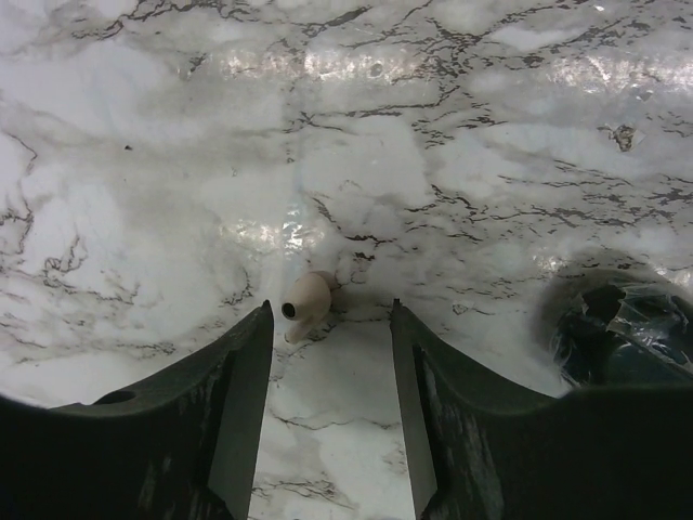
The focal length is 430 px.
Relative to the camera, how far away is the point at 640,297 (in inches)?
4.42

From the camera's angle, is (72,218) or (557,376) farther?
(72,218)

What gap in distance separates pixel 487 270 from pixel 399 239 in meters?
0.031

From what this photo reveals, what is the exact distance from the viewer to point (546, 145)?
0.122 meters

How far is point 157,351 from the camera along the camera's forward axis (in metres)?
0.188

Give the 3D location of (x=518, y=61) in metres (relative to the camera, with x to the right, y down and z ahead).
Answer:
(0.047, -0.056, 0.117)

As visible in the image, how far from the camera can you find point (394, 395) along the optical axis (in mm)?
165

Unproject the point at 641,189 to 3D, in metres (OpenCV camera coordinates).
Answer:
(0.083, -0.021, 0.120)

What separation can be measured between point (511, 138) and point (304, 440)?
14.6 cm

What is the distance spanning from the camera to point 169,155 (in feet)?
0.504

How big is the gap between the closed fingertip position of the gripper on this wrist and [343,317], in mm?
11

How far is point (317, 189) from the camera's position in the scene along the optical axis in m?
0.144

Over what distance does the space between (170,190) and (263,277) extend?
4.8cm

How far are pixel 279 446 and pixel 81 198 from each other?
0.134 m

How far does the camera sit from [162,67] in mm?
143

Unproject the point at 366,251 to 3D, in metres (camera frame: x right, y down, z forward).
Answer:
(0.006, -0.004, 0.147)

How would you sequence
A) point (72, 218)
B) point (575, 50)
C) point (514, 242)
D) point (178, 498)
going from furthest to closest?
point (72, 218)
point (514, 242)
point (575, 50)
point (178, 498)

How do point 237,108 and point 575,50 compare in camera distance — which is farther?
point 237,108

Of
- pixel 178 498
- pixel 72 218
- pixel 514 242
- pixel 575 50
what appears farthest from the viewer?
pixel 72 218

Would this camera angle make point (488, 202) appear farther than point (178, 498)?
Yes

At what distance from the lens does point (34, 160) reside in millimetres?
169

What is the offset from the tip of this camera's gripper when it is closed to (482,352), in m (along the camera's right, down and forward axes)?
(0.053, 0.012, 0.001)

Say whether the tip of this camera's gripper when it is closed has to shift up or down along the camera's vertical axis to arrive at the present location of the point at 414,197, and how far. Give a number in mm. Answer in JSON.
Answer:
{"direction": "up", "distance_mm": 40}

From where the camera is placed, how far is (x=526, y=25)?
11.4 cm

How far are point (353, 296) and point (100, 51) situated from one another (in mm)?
123

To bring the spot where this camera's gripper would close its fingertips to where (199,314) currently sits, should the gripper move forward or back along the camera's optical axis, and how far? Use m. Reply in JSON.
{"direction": "forward", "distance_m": 0.026}

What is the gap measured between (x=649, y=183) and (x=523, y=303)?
0.050 m
